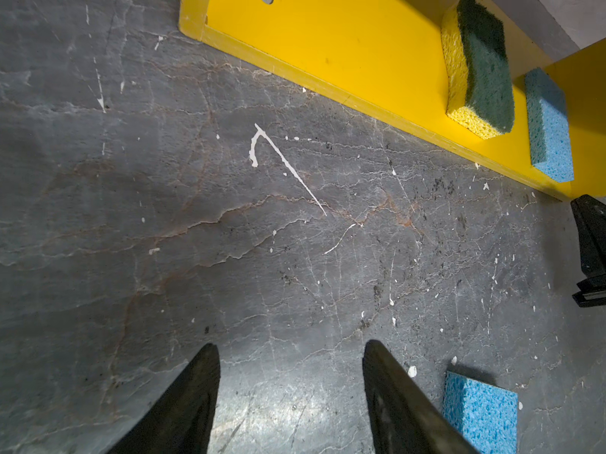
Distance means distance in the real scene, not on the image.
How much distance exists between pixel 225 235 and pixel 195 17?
108 mm

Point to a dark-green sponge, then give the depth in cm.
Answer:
[480, 70], 22.3 cm

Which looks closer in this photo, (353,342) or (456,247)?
(353,342)

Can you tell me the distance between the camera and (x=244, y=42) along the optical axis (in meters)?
0.141

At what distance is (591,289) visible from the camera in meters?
0.293

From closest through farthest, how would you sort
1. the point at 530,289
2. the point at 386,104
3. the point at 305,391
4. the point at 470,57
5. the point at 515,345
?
1. the point at 305,391
2. the point at 386,104
3. the point at 470,57
4. the point at 515,345
5. the point at 530,289

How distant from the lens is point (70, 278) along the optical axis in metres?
0.103

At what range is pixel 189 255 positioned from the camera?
0.127 meters

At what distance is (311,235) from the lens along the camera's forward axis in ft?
0.536

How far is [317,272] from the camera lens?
6.41 inches

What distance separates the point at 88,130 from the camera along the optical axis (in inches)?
4.35

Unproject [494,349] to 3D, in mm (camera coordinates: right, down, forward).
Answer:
(178, 107, 250)

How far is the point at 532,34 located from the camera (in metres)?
0.393

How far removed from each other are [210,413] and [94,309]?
0.217 feet

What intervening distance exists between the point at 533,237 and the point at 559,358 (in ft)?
0.442

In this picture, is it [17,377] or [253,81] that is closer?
[17,377]

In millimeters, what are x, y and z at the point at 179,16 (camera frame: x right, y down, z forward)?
(-69, -110, 135)

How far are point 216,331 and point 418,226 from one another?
0.562ft
